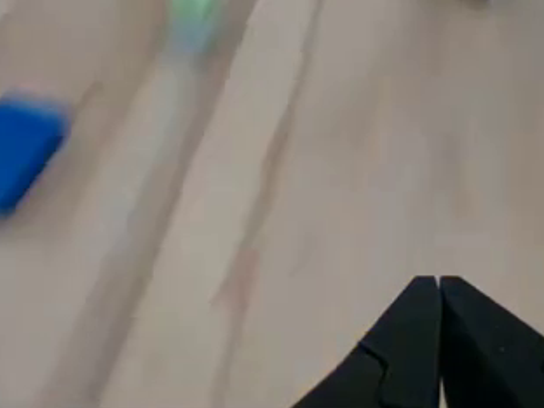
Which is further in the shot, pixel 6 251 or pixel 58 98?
pixel 58 98

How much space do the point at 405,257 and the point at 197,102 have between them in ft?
0.516

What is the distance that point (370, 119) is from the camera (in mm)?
360

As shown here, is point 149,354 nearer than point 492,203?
Yes

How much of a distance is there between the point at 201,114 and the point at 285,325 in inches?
5.61

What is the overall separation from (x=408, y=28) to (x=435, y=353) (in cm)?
38.6

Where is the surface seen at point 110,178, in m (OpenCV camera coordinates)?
(-0.083, -0.014, 0.321)

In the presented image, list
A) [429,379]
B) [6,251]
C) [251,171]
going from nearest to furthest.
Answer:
[429,379] → [6,251] → [251,171]

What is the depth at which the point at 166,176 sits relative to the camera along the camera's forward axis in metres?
0.324

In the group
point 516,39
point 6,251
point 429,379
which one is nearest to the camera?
point 429,379

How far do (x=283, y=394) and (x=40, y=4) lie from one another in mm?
294

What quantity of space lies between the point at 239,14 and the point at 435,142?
166mm

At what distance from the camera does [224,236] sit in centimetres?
30.5

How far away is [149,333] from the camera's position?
273 mm

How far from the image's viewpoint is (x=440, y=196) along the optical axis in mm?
330

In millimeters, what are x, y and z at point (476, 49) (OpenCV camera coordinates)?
(156, -119, 411)

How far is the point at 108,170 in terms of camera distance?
32.4 centimetres

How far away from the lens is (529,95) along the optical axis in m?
0.387

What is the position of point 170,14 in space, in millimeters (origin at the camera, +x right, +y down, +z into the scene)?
(-67, -128, 399)

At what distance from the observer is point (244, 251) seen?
300mm

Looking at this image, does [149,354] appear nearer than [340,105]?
Yes

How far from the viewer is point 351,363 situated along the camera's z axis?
0.228ft

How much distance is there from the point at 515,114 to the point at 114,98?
262 mm
